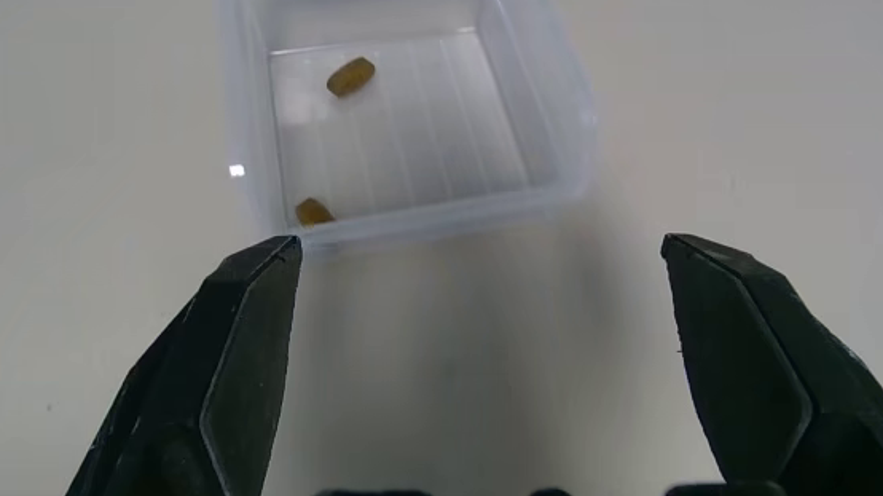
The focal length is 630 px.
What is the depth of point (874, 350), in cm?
18.0
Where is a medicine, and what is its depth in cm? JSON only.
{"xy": [349, 77], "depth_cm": 21.1}
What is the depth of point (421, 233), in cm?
19.1
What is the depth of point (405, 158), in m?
0.203
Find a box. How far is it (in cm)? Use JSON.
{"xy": [561, 78], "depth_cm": 21.4}
